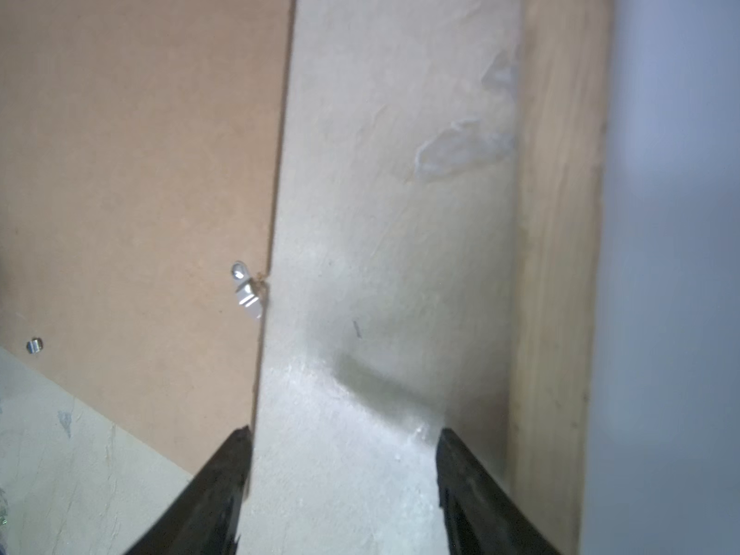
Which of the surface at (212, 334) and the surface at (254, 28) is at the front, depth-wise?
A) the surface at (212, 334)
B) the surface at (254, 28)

B

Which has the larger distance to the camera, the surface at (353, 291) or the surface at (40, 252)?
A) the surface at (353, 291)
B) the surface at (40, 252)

B

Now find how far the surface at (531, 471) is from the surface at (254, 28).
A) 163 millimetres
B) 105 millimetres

A

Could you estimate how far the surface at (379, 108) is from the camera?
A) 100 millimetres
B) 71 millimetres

A

